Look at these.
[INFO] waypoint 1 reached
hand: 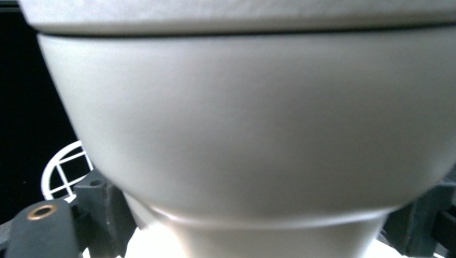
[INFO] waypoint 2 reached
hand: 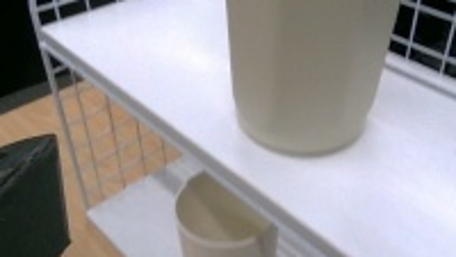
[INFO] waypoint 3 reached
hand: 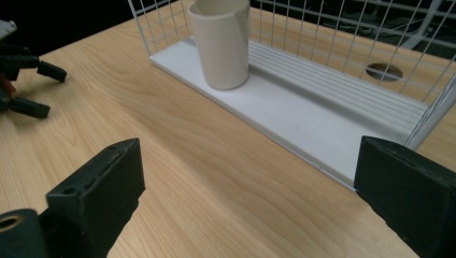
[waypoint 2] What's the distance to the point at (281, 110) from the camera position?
225 millimetres
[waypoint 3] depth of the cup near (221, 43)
269 millimetres
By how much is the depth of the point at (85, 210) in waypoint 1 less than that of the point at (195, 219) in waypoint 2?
280 millimetres
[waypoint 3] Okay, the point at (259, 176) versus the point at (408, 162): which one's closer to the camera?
the point at (408, 162)
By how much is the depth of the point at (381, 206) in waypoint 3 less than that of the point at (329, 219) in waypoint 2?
138 millimetres
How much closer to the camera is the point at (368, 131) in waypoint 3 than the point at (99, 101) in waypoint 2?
381 millimetres
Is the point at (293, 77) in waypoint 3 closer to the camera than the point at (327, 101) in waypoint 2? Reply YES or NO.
NO
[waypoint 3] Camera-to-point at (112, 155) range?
74 millimetres
